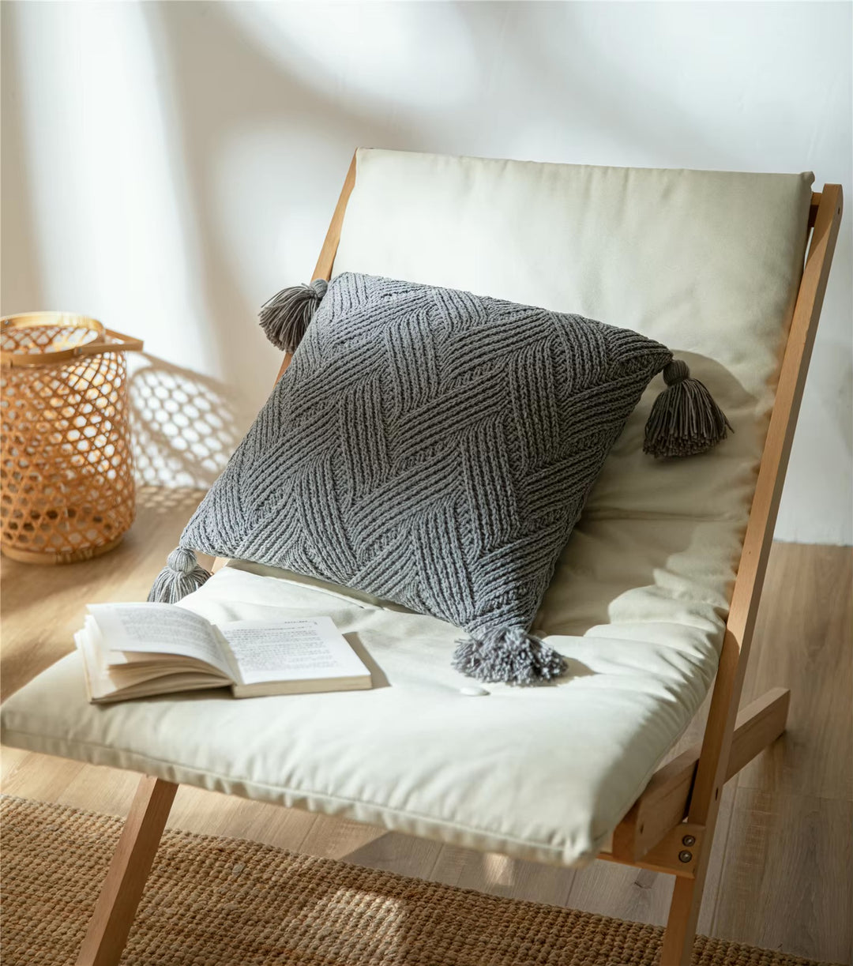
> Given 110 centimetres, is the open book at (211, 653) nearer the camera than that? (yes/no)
No
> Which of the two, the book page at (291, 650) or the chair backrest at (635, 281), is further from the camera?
The chair backrest
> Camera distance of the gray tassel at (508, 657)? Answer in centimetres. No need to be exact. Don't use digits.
One hundred sixty-six centimetres
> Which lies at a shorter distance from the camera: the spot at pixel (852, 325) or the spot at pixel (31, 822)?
The spot at pixel (31, 822)
